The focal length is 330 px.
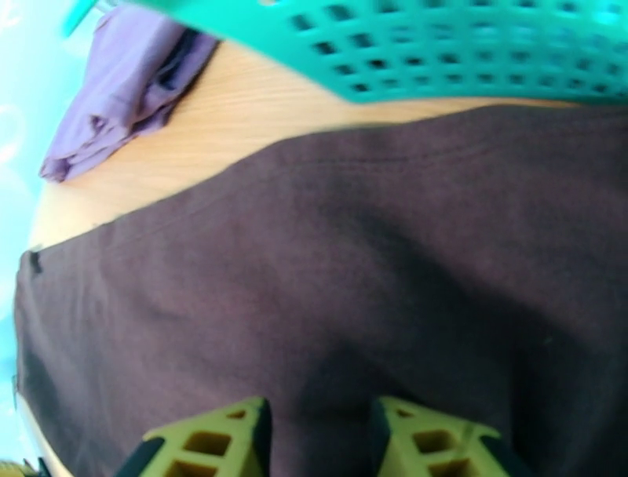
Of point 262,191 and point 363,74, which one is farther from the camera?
point 262,191

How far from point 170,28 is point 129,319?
0.180 m

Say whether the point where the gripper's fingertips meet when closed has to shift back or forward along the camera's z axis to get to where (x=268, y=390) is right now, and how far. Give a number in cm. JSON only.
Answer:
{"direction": "forward", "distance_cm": 1.9}

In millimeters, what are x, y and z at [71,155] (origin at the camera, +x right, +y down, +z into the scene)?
(-243, -88, 235)

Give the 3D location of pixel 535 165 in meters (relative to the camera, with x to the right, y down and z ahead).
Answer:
(0.065, -0.025, 0.082)

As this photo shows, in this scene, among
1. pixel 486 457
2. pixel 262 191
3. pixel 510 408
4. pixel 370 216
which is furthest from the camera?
pixel 262 191

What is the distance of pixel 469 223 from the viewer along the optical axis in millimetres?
92

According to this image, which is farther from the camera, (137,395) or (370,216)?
(137,395)

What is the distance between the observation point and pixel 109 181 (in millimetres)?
214

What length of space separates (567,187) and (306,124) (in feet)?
0.344

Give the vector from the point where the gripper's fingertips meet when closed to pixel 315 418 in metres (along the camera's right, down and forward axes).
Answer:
(-0.004, 0.008, 0.010)

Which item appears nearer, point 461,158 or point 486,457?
point 486,457

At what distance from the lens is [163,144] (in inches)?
7.25

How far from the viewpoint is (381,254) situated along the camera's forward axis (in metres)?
0.101

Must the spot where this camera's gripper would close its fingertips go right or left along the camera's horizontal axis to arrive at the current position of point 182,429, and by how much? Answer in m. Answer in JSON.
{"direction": "left", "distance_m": 0.036}

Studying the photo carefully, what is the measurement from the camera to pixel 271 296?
0.116 metres

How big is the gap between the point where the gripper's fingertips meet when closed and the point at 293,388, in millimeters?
19

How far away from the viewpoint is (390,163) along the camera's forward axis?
0.346 ft

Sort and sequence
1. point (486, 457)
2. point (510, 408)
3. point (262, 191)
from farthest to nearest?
point (262, 191)
point (510, 408)
point (486, 457)

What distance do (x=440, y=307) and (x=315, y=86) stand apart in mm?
108

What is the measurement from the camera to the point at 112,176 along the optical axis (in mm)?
213

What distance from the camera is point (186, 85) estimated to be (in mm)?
190

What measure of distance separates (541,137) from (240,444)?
4.71 inches

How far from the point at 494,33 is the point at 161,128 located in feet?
0.643

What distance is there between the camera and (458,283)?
0.300 feet

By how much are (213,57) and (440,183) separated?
0.580 ft

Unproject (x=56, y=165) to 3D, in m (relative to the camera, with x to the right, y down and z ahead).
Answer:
(-0.279, -0.086, 0.248)
